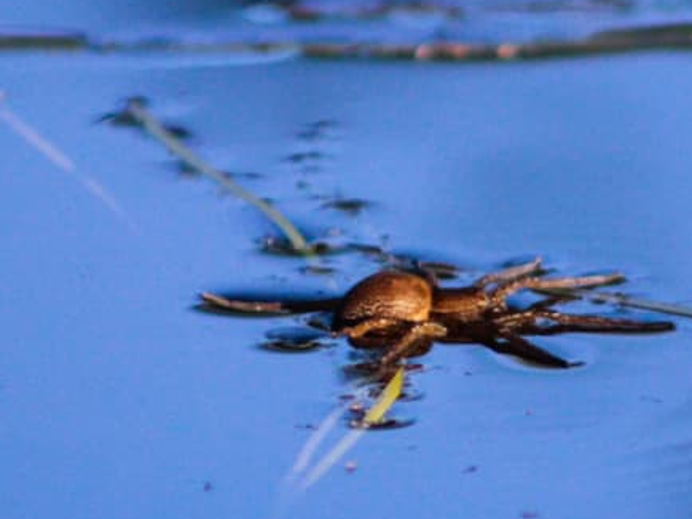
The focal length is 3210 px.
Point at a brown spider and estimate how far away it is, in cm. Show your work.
Pixel: (452, 313)
Opposite edges: (200, 297), (672, 323)
Size in the image = √((672 - 200)² + (323 - 297)²) = 473 px
True size ≈ 4.3 cm
Depth = focal length · true size / size in the image = 3210 · 4.3 / 473 = 29.2 cm
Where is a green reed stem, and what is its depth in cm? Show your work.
Pixel: (211, 171)
Opposite edges: (123, 106), (314, 251)
Size in the image = √((314 - 123)² + (251 - 106)²) = 240 px
True size ≈ 2.4 cm
Depth = focal length · true size / size in the image = 3210 · 2.4 / 240 = 32.1 cm
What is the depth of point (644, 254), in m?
0.306
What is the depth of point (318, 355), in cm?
28.8
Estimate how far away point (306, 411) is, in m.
0.279
